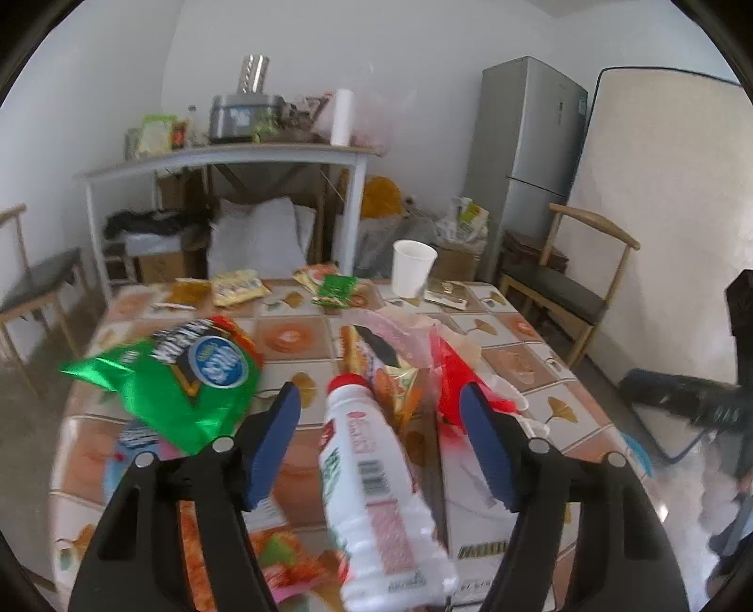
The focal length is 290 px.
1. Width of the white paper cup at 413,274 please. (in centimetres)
6.5cm
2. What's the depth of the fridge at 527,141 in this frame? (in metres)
1.342m
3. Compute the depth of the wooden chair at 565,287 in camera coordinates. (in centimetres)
92.1cm
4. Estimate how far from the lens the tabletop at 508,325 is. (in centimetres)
47.5cm
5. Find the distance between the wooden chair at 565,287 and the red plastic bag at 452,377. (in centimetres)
97.7cm
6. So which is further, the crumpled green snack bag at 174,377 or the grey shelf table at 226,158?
the grey shelf table
